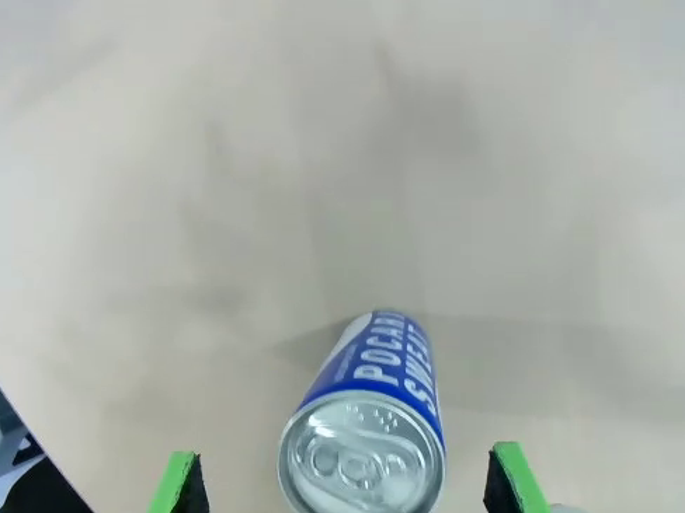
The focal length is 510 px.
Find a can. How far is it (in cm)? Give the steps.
Location: (362, 445)
Endpoints: (287, 426), (441, 426)
Span in the image = 441 - 287 = 154 px
Physical span ≈ 4.7 cm
Depth = focal length × physical span / span in the image = 510 × 4.7 / 154 = 15.6 cm
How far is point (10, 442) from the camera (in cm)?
92.6
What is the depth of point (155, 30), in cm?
25.3
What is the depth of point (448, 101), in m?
0.242
